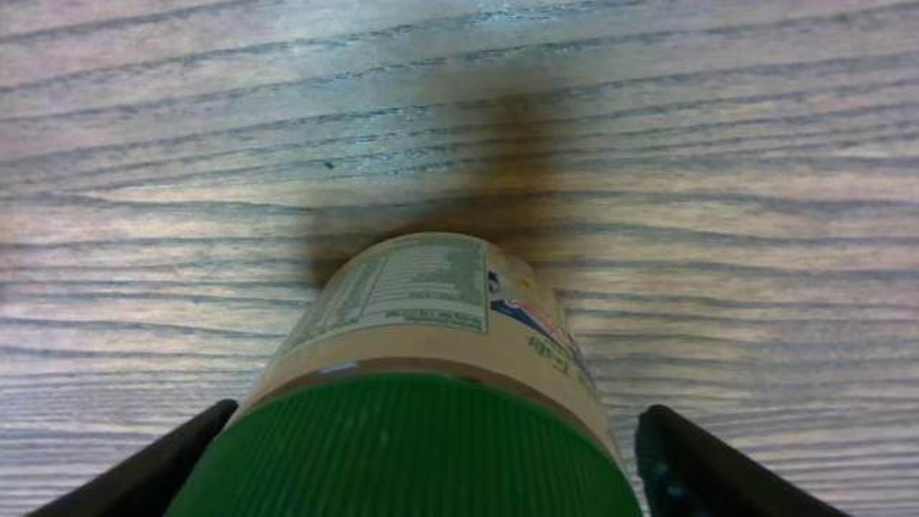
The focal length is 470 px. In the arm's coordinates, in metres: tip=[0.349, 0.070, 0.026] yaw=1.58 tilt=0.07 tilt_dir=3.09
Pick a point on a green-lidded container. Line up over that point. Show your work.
Green-lidded container: pixel (420, 411)
Going straight down, the gripper lands at: (454, 341)
Error right in the picture ~ -0.005 m
Error up in the picture ~ 0.025 m (measured in the arm's xy plane; from this camera angle, the point appears below the landing spot)
Picture right, in the arm's axes = (cos(yaw), sin(yaw)) = (cos(1.58), sin(1.58)) = (-0.009, 1.000)
Picture up, in the arm's axes = (-sin(yaw), cos(yaw)) = (-1.000, -0.009)
Move = error right * picture right + error up * picture up = -0.005 * (-0.009, 1.000) + 0.025 * (-1.000, -0.009) = (-0.025, -0.005) m
Goal = tip + move = (0.349, 0.070) + (-0.025, -0.005) = (0.324, 0.065) m
Distance to move = sqrt((-0.025)**2 + (-0.005)**2) = 0.025 m
Lined up already (within 0.02 m)? 0.025 >= 0.02, so no
